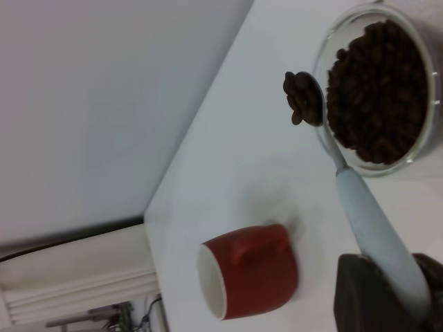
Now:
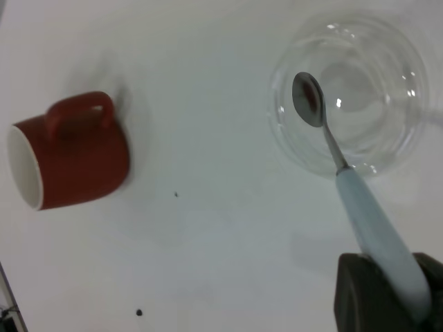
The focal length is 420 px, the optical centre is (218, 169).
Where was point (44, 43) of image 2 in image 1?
[227, 156]
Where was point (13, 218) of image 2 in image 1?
[182, 282]
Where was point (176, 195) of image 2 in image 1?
hidden
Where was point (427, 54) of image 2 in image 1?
out of view
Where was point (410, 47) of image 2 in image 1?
out of view
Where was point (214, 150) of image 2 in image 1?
hidden
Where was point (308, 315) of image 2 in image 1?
out of view
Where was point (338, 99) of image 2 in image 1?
out of view
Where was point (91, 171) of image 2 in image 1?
[265, 291]
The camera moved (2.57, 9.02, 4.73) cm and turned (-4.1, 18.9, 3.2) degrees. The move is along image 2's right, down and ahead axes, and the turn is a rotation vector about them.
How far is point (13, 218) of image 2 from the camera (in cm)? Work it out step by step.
Same point in image 1: (182, 282)
Lens distortion: small
Corrected for the turn = (182, 282) rotated by (4.1, -18.9, -3.2) degrees = (41, 264)
Shift in y = 264 - 218 = 46 px
Pixels from centre = 264 - 169 = 95 px
Depth = (focal length * move down - pixels from centre * move ahead) / shift = (420 * 9.02 - 95 * 4.73) / 46 = (3788.4 - 449.35) / 46 = 3339.05 / 46 = 72.6 cm
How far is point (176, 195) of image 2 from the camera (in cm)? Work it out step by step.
Same point in image 1: hidden, so can't triangulate
Depth ~ 37.1 cm
